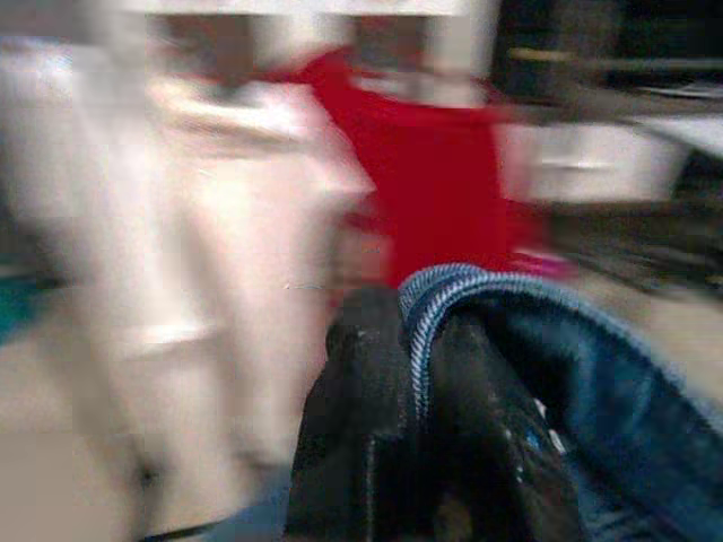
proximity winner pixel (376, 359) vs pixel (687, 428) = pixel (376, 359)
pixel (611, 344) camera distance (centimeters) = 9
pixel (465, 377) depth (centimeters) = 6
pixel (646, 439) camera distance (centimeters) = 9
pixel (554, 343) depth value (centimeters) = 9
viewer distance to pixel (203, 148) (centimeters) = 49
distance from pixel (554, 343) to pixel (376, 359) (centimeters) = 4
range pixel (687, 428) to pixel (465, 377) (centimeters) = 5
